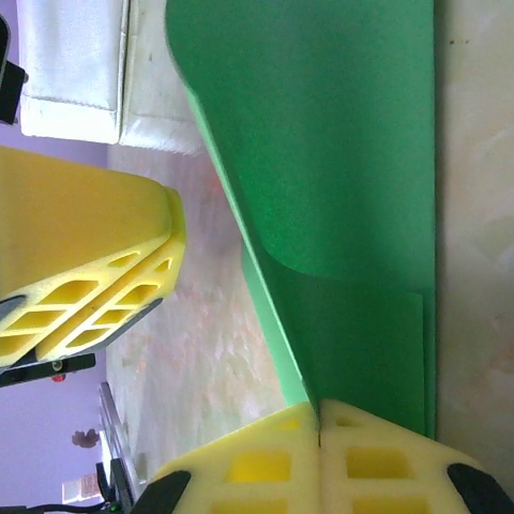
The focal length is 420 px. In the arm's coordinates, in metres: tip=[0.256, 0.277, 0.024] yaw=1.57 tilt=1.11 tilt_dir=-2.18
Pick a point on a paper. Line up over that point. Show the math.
Paper: at (339, 161)
Where the gripper would land: (365, 411)
Gap right in the picture: about 0.012 m (as if seen from straight overhead; perspective puts the point's pixel left of the landing spot)
Gap up in the picture: about 0.056 m
Picture right, in the arm's axes = (cos(yaw), sin(yaw)) = (cos(1.57), sin(1.57)) = (0.001, 1.000)
Picture up, in the arm's axes = (-sin(yaw), cos(yaw)) = (-1.000, 0.001)
Move = gap right * picture right + gap up * picture up = 0.012 * (0.001, 1.000) + 0.056 * (-1.000, 0.001) = (-0.056, 0.012) m
Goal = tip + move = (0.256, 0.277) + (-0.056, 0.012) = (0.200, 0.289) m
Distance to move = sqrt((-0.056)^2 + 0.012^2) = 0.057 m
Already lined up (within 0.02 m)? 0.057 >= 0.02, so no
